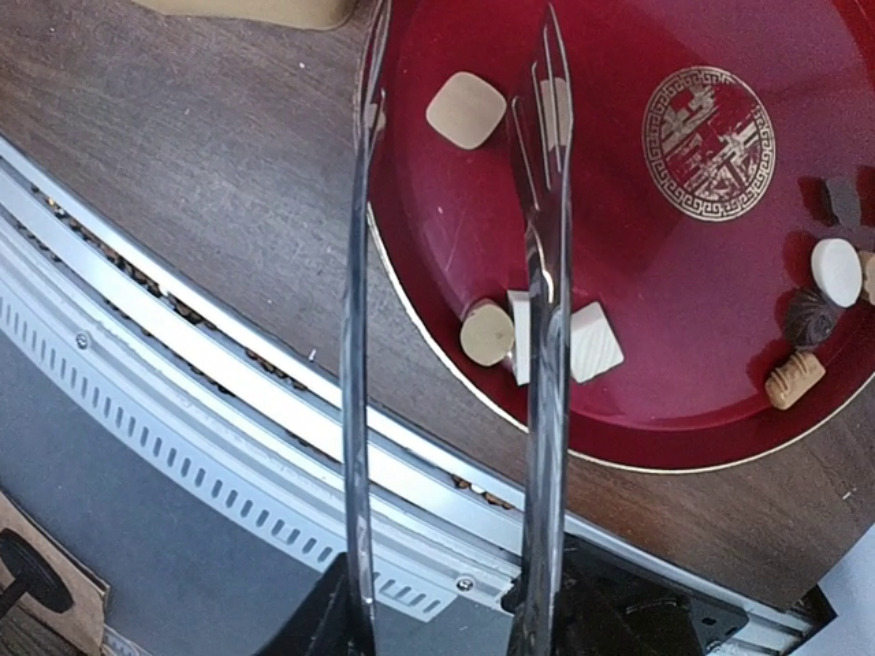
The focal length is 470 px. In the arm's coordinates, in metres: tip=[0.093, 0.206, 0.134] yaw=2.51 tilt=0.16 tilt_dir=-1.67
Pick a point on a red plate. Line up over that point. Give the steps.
Red plate: pixel (715, 105)
Going straight down, the gripper lands at: (470, 392)
Gap right in the image ≈ 0.111 m
Gap up in the image ≈ 0.123 m
Image right, in the arm's axes = (cos(yaw), sin(yaw)) = (cos(2.51), sin(2.51)) = (-0.807, 0.590)
Image up, in the arm's axes = (-sin(yaw), cos(yaw)) = (-0.590, -0.807)
Move = gap right × image right + gap up × image up = 0.111 × (-0.807, 0.590) + 0.123 × (-0.590, -0.807) = (-0.162, -0.034) m
New position = tip + move = (0.093, 0.206) + (-0.162, -0.034) = (-0.069, 0.172) m
Distance to move = √((-0.162)² + (-0.034)²) = 0.166 m
Already lined up (within 0.02 m)? 0.166 ≥ 0.02, so no
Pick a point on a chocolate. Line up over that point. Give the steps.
Chocolate: pixel (812, 317)
Going straight down, the gripper lands at: (470, 392)
Gap right in the image ≈ 0.165 m
Gap up in the image ≈ 0.030 m
Image right, in the arm's axes = (cos(yaw), sin(yaw)) = (cos(2.51), sin(2.51)) = (-0.807, 0.590)
Image up, in the arm's axes = (-sin(yaw), cos(yaw)) = (-0.590, -0.807)
Move = gap right × image right + gap up × image up = 0.165 × (-0.807, 0.590) + 0.030 × (-0.590, -0.807) = (-0.151, 0.073) m
New position = tip + move = (0.093, 0.206) + (-0.151, 0.073) = (-0.058, 0.279) m
Distance to move = √((-0.151)² + 0.073²) = 0.168 m
Already lined up (within 0.02 m)? 0.168 ≥ 0.02, so no
